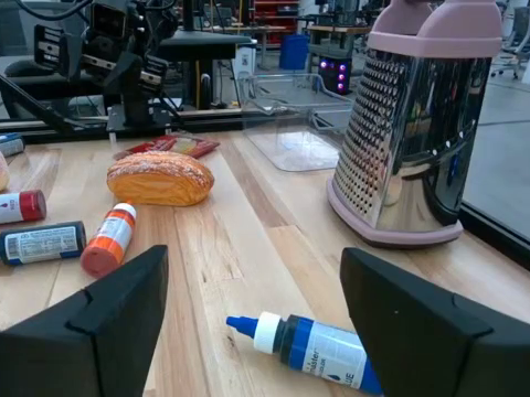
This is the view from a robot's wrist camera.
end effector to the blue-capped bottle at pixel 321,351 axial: 0.088m
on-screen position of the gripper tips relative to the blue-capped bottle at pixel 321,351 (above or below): above
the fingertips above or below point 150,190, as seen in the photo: below
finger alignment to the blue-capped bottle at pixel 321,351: 0.054m to the right, 0.118m down
